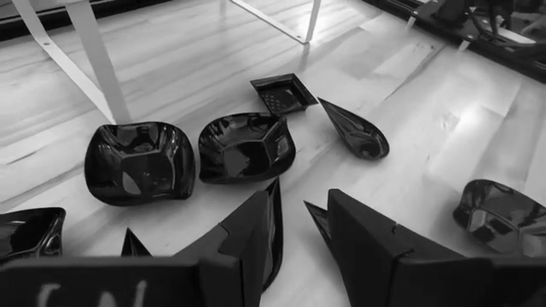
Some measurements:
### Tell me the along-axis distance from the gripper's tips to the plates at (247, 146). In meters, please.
0.166 meters

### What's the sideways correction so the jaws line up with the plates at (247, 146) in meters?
left 0.038 meters

